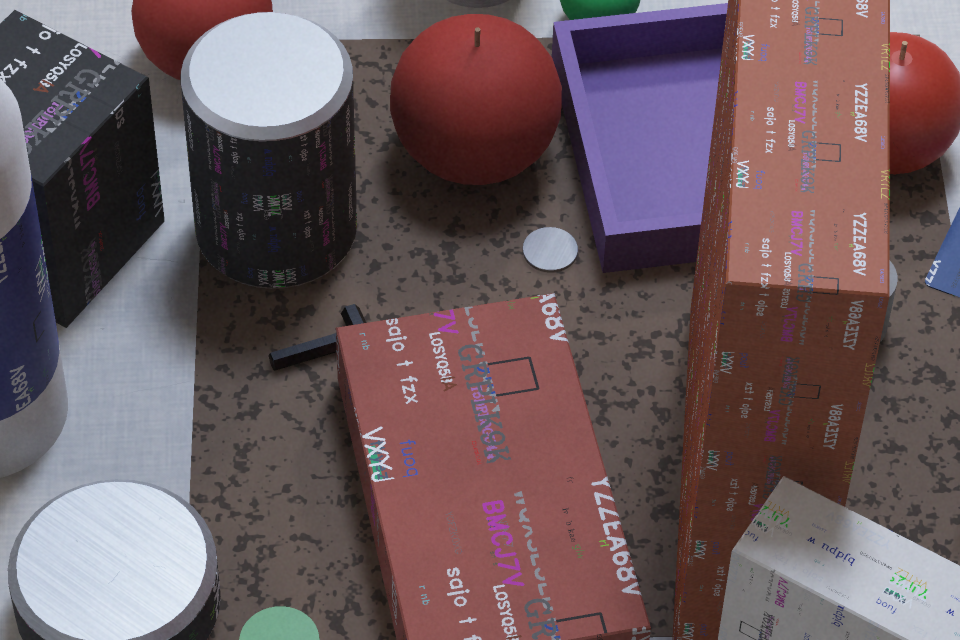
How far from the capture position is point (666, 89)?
1374 mm

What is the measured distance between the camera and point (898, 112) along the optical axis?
130.2 centimetres

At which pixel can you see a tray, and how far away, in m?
[642,127], 1.359 m

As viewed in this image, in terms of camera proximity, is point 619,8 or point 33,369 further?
point 619,8

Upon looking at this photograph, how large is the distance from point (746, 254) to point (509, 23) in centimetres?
37.3

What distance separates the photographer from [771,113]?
1.00 metres

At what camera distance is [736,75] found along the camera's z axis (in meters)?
1.01

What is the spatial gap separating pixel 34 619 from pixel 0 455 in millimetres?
97

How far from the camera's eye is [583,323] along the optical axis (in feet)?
4.24

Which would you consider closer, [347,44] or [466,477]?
[466,477]

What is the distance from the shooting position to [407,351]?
1232mm

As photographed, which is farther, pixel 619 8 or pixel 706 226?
pixel 619 8

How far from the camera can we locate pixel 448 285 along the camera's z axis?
1.30 m

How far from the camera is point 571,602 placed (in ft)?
3.80

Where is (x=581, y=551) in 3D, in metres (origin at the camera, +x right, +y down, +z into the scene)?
(0.041, 0.094, 1.172)

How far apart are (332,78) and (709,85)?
0.23 metres

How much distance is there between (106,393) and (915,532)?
356mm

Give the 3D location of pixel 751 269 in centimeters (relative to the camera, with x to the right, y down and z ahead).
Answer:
(9.1, -1.7, 96.1)

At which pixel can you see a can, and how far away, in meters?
(115,567), 1.168 meters
